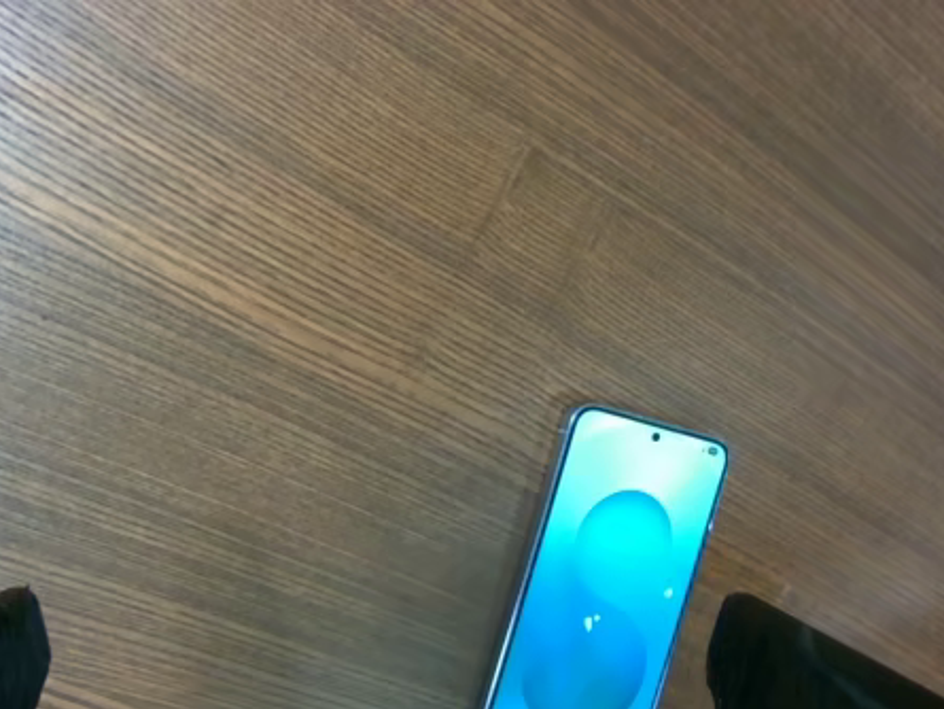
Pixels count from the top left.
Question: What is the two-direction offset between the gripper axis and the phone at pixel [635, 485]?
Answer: 90 mm to the right and 70 mm down

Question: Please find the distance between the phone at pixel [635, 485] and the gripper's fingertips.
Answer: 178 mm

